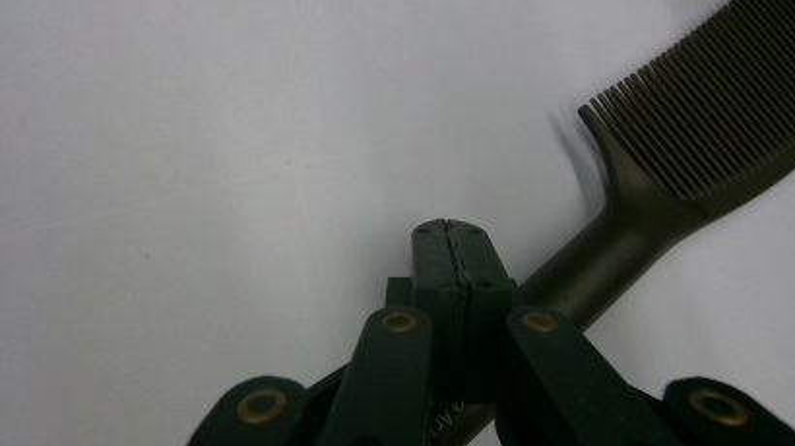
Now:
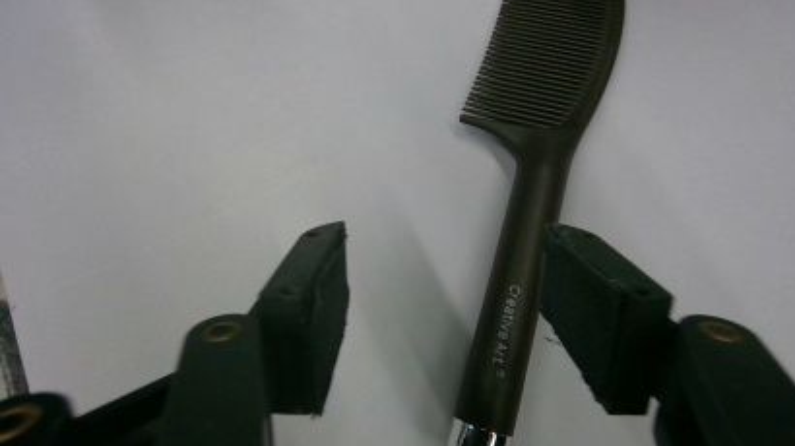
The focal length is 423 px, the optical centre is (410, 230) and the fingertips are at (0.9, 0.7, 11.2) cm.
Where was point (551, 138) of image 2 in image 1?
[662, 207]
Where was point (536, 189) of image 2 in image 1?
[605, 251]
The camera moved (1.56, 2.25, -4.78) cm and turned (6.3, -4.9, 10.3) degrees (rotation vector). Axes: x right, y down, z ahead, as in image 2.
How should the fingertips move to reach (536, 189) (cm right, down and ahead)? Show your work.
Same point in image 1: (605, 251)
Lens distortion: small
Without the rotation = (605, 251) rotated by (-6.3, 4.9, -10.3) degrees = (657, 259)
Parallax in x = 657 - 536 = 121 px
Pixels from centre = 657 - 410 = 247 px
Depth = (focal length · move right - pixels from centre · move ahead) / parallax = (423 · 1.56 - 247 · (-4.78)) / 121 = (659.88 - (-1180.66)) / 121 = 1840.54 / 121 = 15.2 cm
Right of the camera = (x - centre x) · depth / focal length = (536 - 410) · 15.2 / 423 = 4.5 cm
Down from the camera = (y - centre y) · depth / focal length = (189 - 230) · 15.2 / 423 = -1.5 cm
From the fingertips = (right, down, depth) - fingertips = (4.5, -1.5, 15.2) - (0.9, 0.7, 11.2) = (3.6, -2.2, 4.0) cm
Would the fingertips close on that exact spot? no
